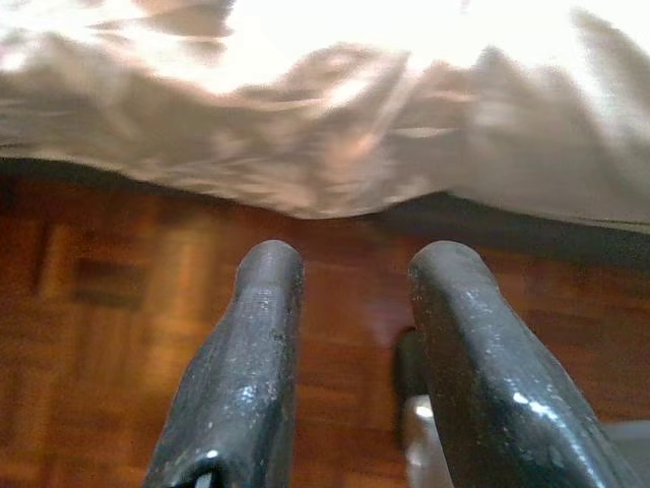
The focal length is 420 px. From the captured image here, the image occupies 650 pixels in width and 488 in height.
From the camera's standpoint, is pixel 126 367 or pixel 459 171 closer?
pixel 459 171

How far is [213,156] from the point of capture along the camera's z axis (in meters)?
0.308

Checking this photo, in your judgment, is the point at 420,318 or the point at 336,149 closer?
the point at 420,318

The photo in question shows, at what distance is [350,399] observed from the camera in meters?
0.668

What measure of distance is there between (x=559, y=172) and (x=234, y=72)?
0.241 meters

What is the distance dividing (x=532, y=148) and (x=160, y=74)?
0.844 ft

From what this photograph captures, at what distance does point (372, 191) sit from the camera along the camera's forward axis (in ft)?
1.131

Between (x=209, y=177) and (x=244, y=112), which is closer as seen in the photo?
(x=244, y=112)

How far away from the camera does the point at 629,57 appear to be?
0.835 ft

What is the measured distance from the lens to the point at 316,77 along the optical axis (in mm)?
261

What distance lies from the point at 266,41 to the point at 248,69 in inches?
0.83

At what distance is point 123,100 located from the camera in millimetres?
270

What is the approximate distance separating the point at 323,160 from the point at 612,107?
19.6 centimetres

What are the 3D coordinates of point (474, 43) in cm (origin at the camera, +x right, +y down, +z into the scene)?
(9.3, -12.9, 25.4)

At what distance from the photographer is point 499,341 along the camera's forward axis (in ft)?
0.204

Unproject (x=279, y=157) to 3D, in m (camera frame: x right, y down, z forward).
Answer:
(-0.036, -0.067, 0.304)

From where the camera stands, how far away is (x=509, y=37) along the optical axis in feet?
0.832
